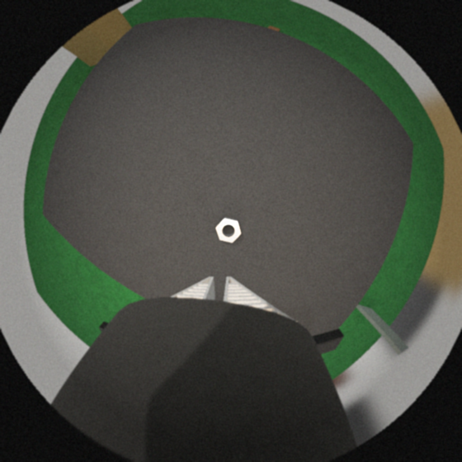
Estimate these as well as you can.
- In the approach direction, what's the distance between the fingertips and the spot at pixel [155, 192] (cm)?
- 19.4 cm
- Which horizontal and vertical shift centers the end effector on the spot at pixel [155, 192] (cm)?
- Left: 14.6 cm, then up: 6.9 cm
- Quick one: fingertip distance to the nut at [228, 236] (cm)?
- 18.2 cm
- Does the end effector have to travel left to line up with the spot at pixel [348, 176]? Answer yes or no.
- No
- Which vertical way does the arm shift, in its camera's picture, to aim straight at the spot at pixel [348, 176]?
- Up
- Tell me the sideways offset of the spot at pixel [124, 241] relative to the end effector. Answer in cm.
- Left: 24.0 cm
